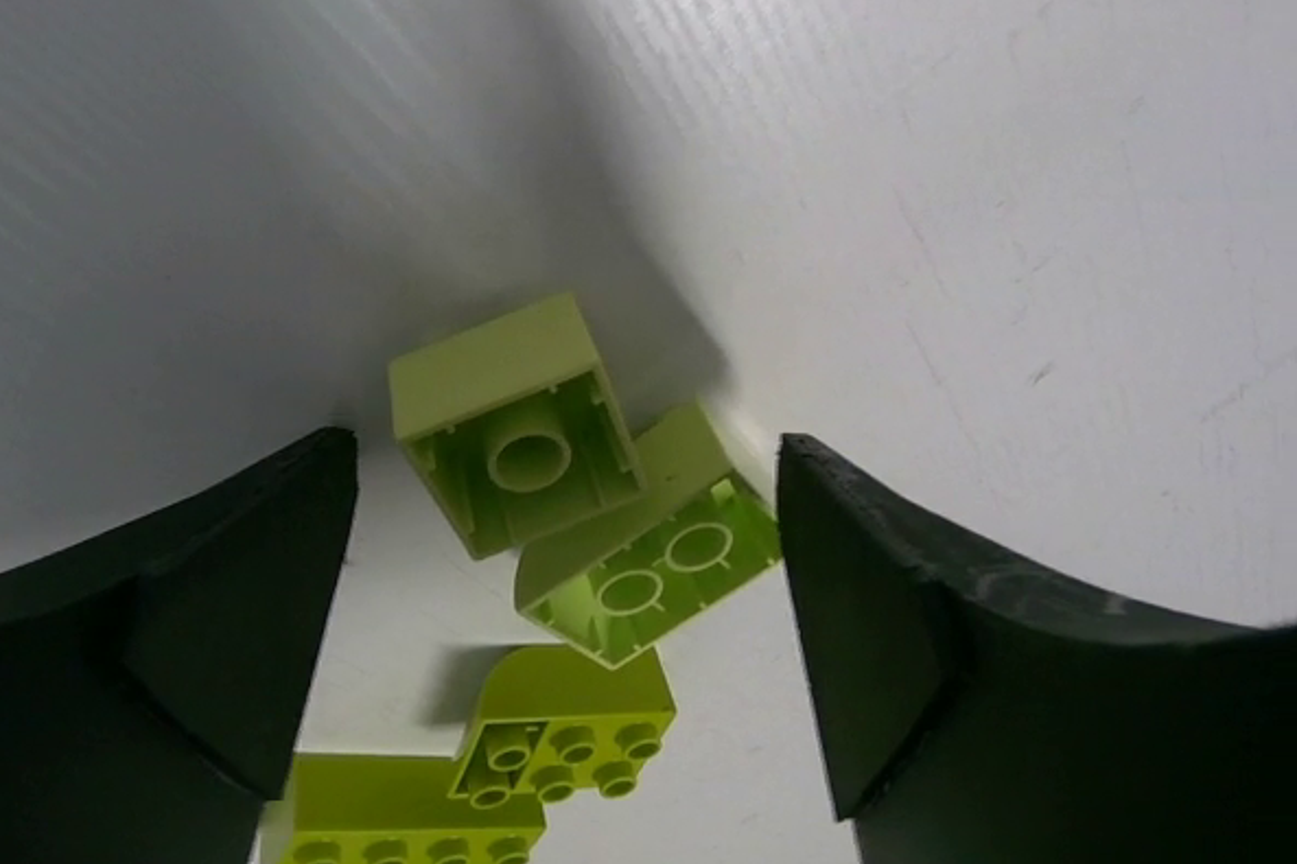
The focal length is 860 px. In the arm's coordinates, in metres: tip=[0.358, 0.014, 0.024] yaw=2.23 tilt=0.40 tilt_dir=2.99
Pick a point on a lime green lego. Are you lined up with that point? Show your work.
Lime green lego: pixel (508, 421)
Going straight down, the gripper lands at: (560, 450)
Offset right in the picture ≈ -0.011 m
Offset up in the picture ≈ 0.016 m
Picture right, in the arm's axes = (cos(yaw), sin(yaw)) = (cos(2.23), sin(2.23)) = (-0.612, 0.790)
Picture up, in the arm's axes = (-sin(yaw), cos(yaw)) = (-0.790, -0.612)
Move = offset right × picture right + offset up × picture up = -0.011 × (-0.612, 0.790) + 0.016 × (-0.790, -0.612) = (-0.006, -0.018) m
Goal = tip + move = (0.358, 0.014) + (-0.006, -0.018) = (0.352, -0.004) m
Length of the move = √((-0.006)² + (-0.018)²) = 0.019 m
Lined up (within 0.02 m)? 0.019 < 0.02, so yes
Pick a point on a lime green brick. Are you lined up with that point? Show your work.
Lime green brick: pixel (368, 814)
Going straight down, the gripper lands at: (560, 450)
Offset right in the picture ≈ -0.049 m
Offset up in the picture ≈ -0.104 m
Picture right, in the arm's axes = (cos(yaw), sin(yaw)) = (cos(2.23), sin(2.23)) = (-0.612, 0.790)
Picture up, in the arm's axes = (-sin(yaw), cos(yaw)) = (-0.790, -0.612)
Move = offset right × picture right + offset up × picture up = -0.049 × (-0.612, 0.790) + (-0.104) × (-0.790, -0.612) = (0.112, 0.025) m
Goal = tip + move = (0.358, 0.014) + (0.112, 0.025) = (0.470, 0.039) m
Length of the move = √(0.112² + 0.025²) = 0.115 m
Lined up (within 0.02 m)? 0.115 ≥ 0.02, so no
